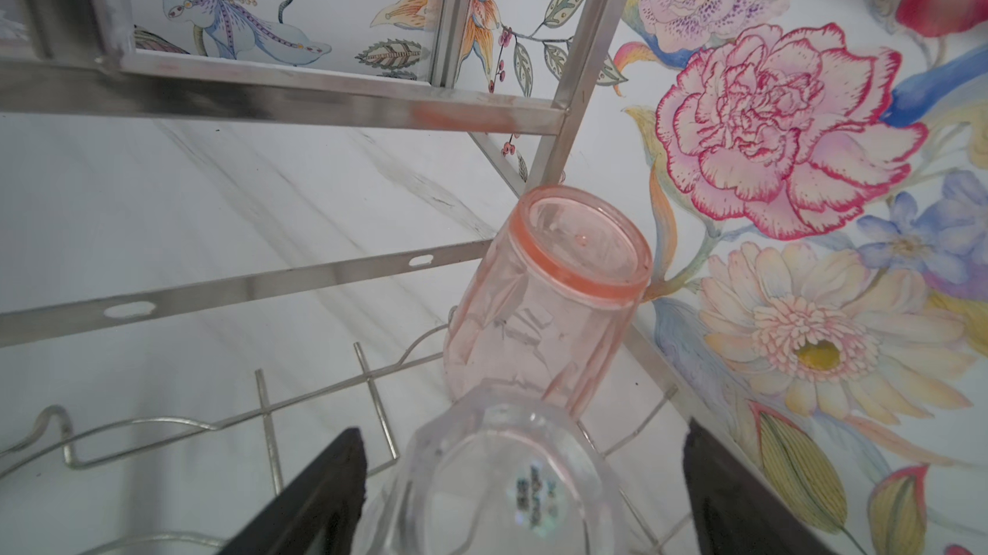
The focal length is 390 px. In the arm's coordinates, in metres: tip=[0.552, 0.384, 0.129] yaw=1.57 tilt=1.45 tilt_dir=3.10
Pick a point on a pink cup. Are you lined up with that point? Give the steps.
Pink cup: pixel (540, 305)
Spot straight below the gripper: below the image
Error right in the image ≈ 0.007 m
Error up in the image ≈ 0.046 m
Image right, in the arm's axes = (cos(yaw), sin(yaw)) = (cos(1.57), sin(1.57)) = (0.001, 1.000)
Image up, in the arm's axes = (-sin(yaw), cos(yaw)) = (-1.000, 0.001)
Move = error right · image right + error up · image up = 0.007 · (0.001, 1.000) + 0.046 · (-1.000, 0.001) = (-0.046, 0.007) m
Goal = tip + move = (0.552, 0.384) + (-0.046, 0.007) = (0.506, 0.391) m
Length of the move = √((-0.046)² + 0.007²) = 0.047 m
Lined up (within 0.02 m)? 0.047 ≥ 0.02, so no
